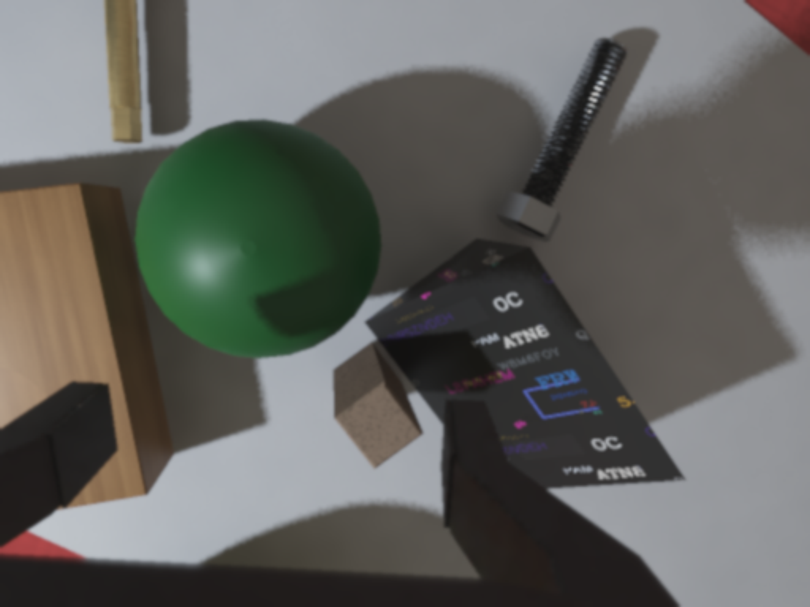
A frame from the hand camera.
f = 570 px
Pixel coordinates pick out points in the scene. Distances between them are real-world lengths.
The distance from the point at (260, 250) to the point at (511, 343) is 8 cm.
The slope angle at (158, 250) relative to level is 42 degrees.
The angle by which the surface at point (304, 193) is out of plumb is 55 degrees.
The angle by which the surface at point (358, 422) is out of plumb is 90 degrees.
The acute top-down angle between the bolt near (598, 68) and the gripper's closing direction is 67 degrees.
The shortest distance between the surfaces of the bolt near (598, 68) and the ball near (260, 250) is 5 cm.
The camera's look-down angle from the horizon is 79 degrees.
